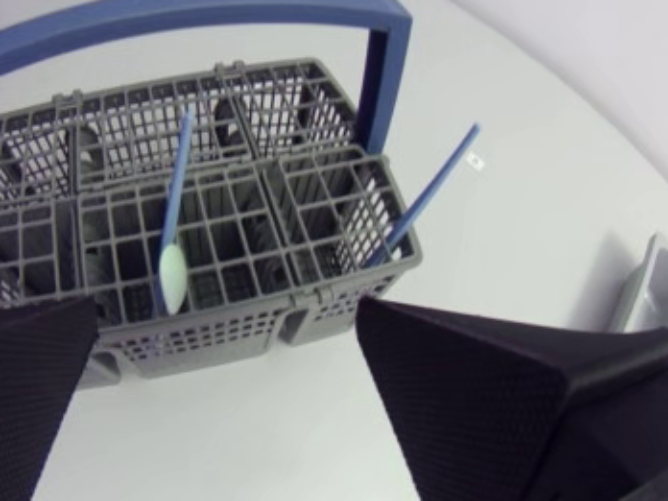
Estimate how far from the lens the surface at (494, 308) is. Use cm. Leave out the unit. 34.2
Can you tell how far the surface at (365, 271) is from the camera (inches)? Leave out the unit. 7.9
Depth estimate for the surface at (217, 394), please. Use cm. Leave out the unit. 26.9
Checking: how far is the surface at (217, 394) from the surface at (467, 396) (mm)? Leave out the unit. 233
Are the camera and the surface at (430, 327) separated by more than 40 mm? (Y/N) Y
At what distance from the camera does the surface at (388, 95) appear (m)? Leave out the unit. 0.193
